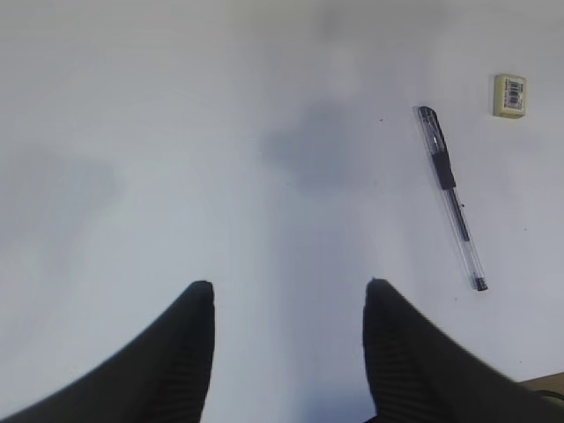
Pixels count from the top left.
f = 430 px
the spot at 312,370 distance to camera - 320 mm
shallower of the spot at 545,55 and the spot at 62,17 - the spot at 62,17
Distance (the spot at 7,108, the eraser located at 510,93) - 380 mm
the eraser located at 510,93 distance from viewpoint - 354 mm
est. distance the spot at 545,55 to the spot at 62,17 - 390 mm
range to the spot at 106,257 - 306 mm
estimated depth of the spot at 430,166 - 349 mm
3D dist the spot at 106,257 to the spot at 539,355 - 343 mm
